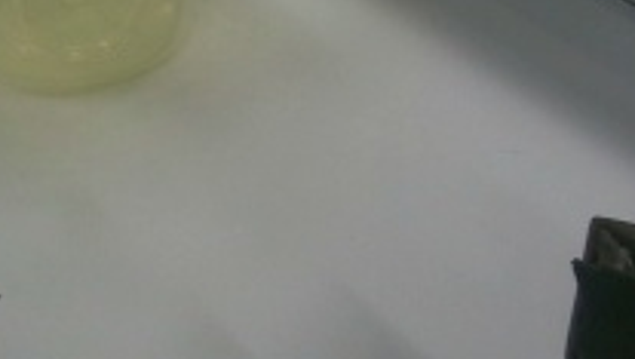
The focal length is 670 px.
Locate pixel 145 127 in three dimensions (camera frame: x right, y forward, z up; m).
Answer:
(-0.042, 0.159, 0.013)

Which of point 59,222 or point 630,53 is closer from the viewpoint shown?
point 59,222

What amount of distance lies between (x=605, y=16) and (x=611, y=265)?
4.83 inches

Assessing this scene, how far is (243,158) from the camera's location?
0.157 meters

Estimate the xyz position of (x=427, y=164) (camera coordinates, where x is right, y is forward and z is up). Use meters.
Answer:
(0.025, 0.161, 0.003)

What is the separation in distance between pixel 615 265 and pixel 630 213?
0.077 m

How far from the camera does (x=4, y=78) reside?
163 mm

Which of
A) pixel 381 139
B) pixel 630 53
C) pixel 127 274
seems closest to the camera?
pixel 127 274

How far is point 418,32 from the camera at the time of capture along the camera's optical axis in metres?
0.184

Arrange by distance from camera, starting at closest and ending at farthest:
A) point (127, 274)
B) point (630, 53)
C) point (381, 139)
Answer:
point (127, 274) → point (381, 139) → point (630, 53)

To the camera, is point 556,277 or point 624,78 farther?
point 624,78

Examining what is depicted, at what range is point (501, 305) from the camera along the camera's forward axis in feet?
0.471

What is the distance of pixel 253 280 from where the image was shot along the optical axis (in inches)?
5.51

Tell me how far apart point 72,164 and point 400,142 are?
7.8 cm

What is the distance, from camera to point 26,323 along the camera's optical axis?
129 mm

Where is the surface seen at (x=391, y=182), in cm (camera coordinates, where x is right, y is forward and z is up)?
(1.6, 15.7, -0.1)

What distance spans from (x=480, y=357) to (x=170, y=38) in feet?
0.356

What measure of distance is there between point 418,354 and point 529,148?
59mm

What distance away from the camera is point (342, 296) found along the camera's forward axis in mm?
141

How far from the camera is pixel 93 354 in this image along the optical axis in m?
0.128

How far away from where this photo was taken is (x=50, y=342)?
5.03 inches

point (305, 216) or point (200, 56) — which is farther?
point (200, 56)

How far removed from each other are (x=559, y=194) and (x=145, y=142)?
96 mm
